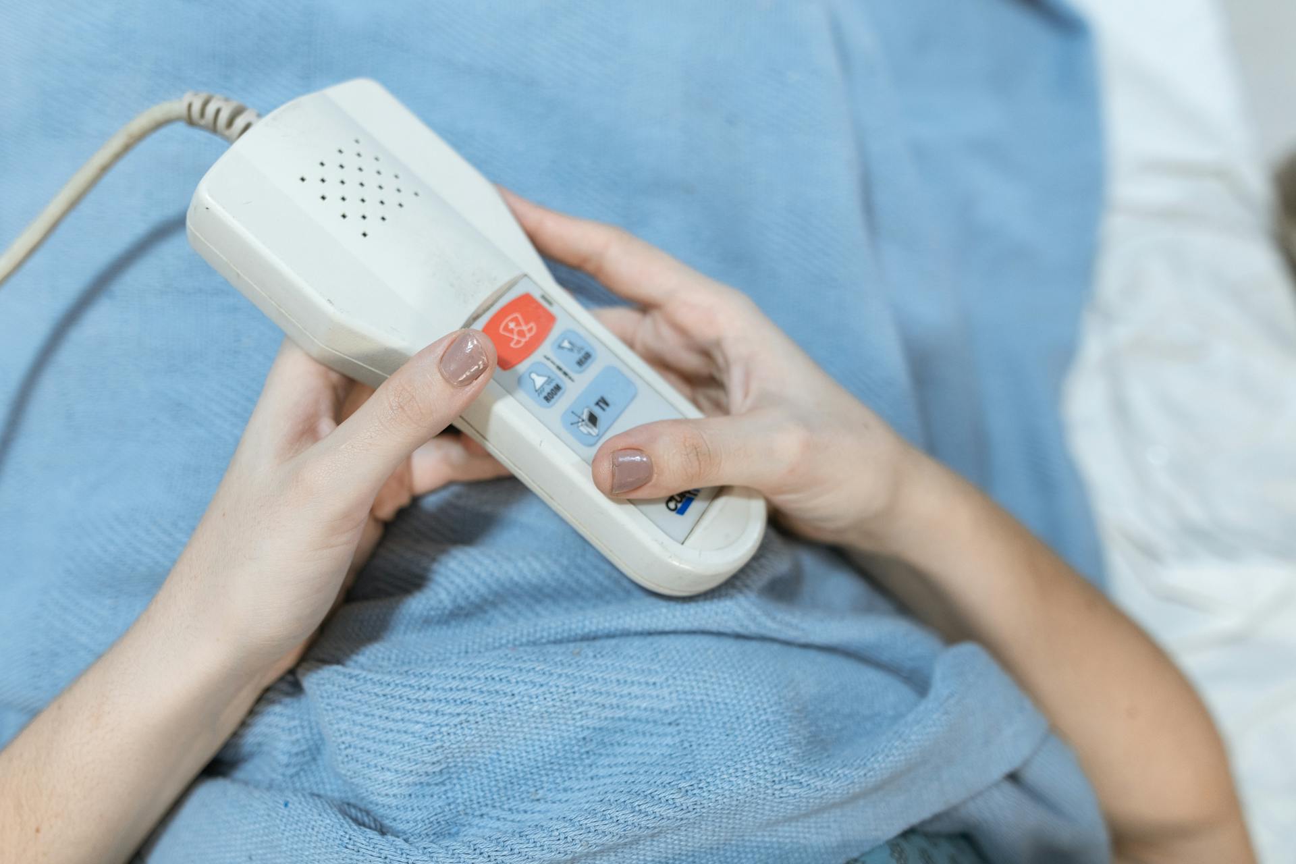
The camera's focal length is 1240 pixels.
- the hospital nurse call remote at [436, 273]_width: 6.1 cm
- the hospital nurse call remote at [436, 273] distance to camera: 35.6 cm
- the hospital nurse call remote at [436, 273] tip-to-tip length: 19.0 cm
